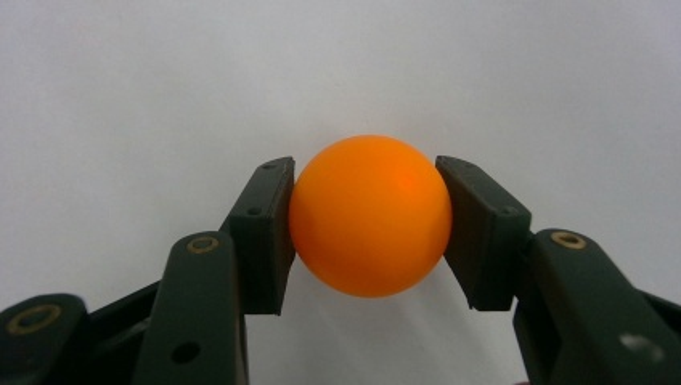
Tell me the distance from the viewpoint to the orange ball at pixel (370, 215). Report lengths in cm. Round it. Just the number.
8
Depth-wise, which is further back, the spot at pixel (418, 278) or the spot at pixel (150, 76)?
spot at pixel (150, 76)
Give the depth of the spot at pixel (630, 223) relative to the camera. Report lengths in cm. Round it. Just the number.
13
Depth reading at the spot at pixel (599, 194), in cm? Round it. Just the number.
13
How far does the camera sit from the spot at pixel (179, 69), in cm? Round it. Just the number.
13
